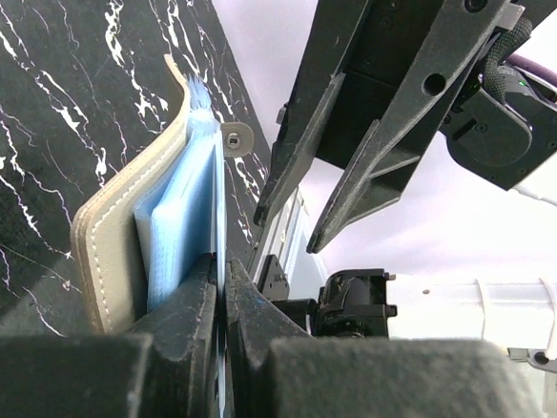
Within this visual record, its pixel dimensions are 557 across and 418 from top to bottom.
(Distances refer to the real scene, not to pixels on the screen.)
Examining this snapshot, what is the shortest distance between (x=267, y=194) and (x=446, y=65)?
8.7cm

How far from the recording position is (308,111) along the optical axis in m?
0.178

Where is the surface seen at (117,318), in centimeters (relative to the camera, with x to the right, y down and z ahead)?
(-3.6, 2.4, 8.8)

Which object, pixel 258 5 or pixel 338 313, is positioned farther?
pixel 258 5

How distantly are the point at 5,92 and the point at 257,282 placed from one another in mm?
356

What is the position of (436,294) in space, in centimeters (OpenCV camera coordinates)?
(14.9, 8.2, 41.3)

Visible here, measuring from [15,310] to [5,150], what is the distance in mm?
87

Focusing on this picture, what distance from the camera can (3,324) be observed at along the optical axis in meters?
0.192

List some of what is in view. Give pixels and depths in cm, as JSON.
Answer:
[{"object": "card holder", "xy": [117, 255], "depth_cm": 8.4}]

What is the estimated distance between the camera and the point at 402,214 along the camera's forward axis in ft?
2.312

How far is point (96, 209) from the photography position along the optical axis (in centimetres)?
7.7

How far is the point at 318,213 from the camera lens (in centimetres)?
74.8

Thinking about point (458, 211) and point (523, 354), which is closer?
point (458, 211)

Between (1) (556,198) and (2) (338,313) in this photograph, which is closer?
(1) (556,198)

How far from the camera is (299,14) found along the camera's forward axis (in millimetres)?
539

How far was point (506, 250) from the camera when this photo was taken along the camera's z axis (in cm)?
70.4

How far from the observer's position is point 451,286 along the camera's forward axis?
418mm

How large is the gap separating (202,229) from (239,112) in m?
0.450
